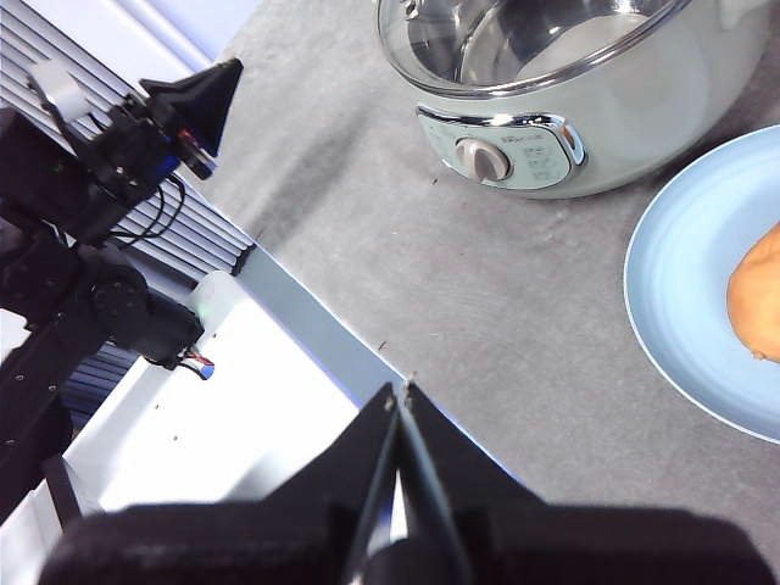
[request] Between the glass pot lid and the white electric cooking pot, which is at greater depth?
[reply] The glass pot lid
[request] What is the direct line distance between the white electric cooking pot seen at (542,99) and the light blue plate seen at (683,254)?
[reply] Approx. 14.2 cm
